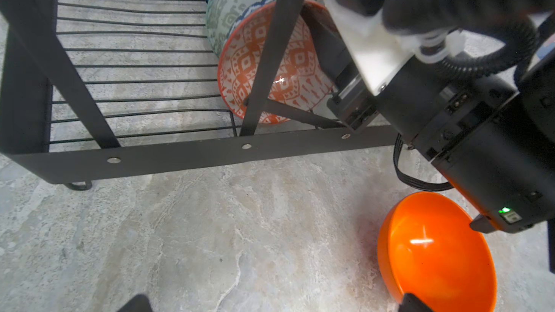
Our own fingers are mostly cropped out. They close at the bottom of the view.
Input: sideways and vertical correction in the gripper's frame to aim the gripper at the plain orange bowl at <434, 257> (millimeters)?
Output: Go 163 mm right and 109 mm down.
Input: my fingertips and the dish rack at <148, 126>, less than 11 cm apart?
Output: No
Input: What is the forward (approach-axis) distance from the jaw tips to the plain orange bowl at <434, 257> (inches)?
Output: The plain orange bowl at <434, 257>: 4.9 in.
